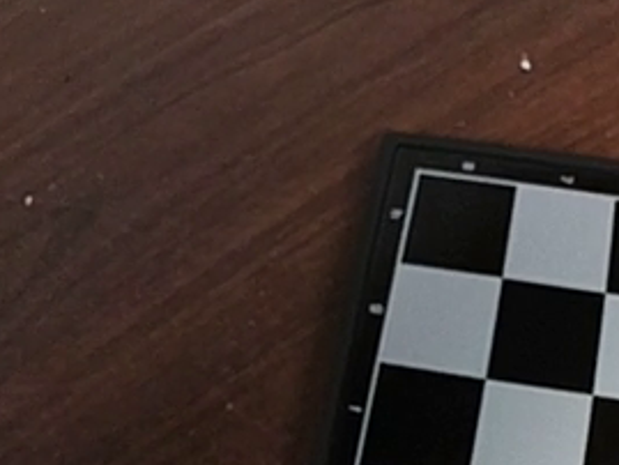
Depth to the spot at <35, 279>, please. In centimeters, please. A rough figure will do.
29 centimeters
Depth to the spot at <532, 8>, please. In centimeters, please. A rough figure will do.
28 centimeters
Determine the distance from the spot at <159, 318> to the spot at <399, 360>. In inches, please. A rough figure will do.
4 inches
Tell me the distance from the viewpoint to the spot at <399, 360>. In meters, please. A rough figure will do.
0.22 meters
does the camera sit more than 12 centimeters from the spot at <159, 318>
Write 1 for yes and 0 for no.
1
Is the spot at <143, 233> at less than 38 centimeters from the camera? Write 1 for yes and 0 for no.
1
